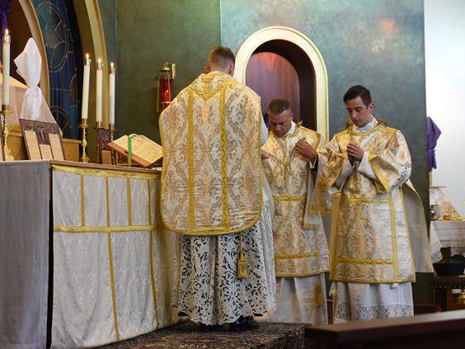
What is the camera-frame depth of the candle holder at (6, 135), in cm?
442.6
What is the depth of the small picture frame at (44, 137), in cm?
479.3
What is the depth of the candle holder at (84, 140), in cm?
504.7
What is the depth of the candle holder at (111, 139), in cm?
559.4
